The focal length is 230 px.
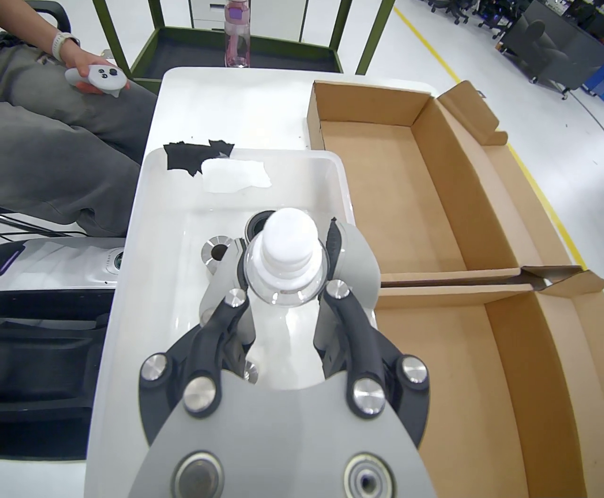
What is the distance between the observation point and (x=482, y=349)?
0.27 m

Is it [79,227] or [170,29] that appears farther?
[170,29]

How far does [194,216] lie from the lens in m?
0.30

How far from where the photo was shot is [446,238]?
1.085ft

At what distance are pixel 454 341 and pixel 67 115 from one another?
2.580 ft

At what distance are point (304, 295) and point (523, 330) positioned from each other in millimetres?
312

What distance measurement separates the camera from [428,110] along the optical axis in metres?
0.39

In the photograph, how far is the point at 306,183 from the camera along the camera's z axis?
28.0 cm

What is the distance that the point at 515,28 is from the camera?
2283mm

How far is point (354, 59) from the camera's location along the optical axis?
5.809ft

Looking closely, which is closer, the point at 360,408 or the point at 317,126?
the point at 360,408

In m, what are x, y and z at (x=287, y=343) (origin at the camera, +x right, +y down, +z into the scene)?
(-0.009, 0.116, 0.252)

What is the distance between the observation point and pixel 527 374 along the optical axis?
23.3cm

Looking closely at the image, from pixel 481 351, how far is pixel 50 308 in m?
0.84

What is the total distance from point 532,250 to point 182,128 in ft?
2.09

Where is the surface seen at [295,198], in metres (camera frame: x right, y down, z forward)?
(-0.001, -0.057, 0.305)
